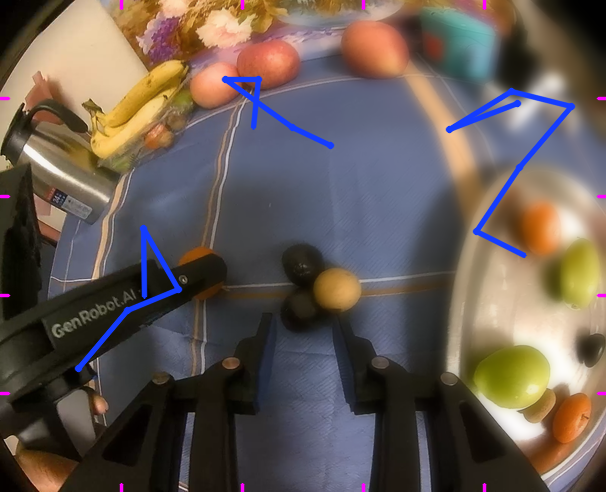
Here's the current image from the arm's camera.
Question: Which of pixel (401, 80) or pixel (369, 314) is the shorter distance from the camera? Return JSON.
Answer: {"value": "pixel (369, 314)"}

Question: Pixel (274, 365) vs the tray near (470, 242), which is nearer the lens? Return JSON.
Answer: {"value": "tray near (470, 242)"}

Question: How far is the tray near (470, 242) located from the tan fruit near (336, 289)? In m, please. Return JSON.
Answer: {"value_m": 0.077}

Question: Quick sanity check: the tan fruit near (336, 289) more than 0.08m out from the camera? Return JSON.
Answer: {"value": true}

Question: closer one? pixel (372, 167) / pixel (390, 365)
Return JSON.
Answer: {"value": "pixel (390, 365)"}

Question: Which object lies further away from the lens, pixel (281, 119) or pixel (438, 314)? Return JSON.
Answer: {"value": "pixel (281, 119)"}

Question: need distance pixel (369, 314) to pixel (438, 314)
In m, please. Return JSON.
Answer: {"value_m": 0.044}

